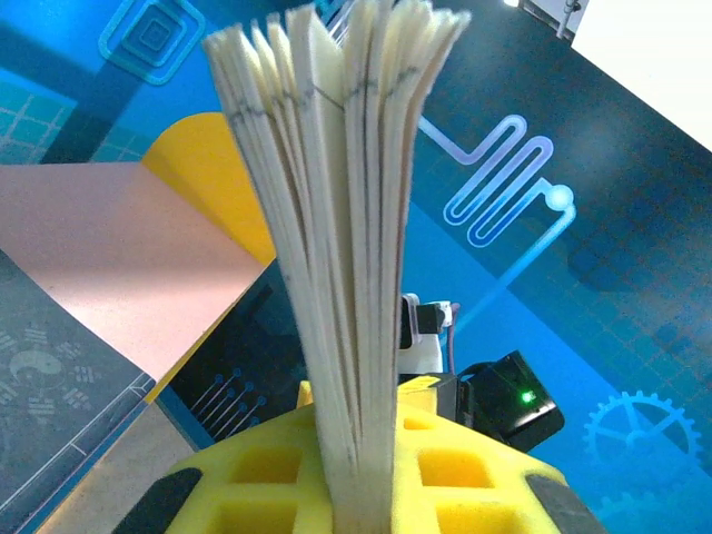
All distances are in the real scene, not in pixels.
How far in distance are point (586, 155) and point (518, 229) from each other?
0.485 ft

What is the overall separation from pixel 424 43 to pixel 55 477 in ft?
0.724

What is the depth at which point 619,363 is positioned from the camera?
2.107 feet

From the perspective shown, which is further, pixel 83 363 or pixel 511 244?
pixel 511 244

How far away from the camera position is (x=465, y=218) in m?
0.711

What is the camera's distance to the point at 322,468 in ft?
0.205

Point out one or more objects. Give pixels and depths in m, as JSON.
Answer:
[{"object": "fanned pages", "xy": [346, 223], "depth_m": 0.047}]

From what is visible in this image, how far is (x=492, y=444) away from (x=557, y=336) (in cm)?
67.0

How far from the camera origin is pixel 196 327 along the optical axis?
1.127 feet

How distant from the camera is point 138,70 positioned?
55.6 centimetres

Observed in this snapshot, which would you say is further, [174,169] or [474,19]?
[474,19]

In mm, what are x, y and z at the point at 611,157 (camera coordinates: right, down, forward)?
(383, -163, 643)

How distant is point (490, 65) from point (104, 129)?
0.588 m

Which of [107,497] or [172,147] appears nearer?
[172,147]

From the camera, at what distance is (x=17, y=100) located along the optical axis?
0.478m

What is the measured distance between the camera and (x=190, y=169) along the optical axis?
52.4 centimetres

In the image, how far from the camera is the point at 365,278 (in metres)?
0.048

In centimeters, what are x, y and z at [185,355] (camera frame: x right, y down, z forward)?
(-12.4, 6.5, 31.3)
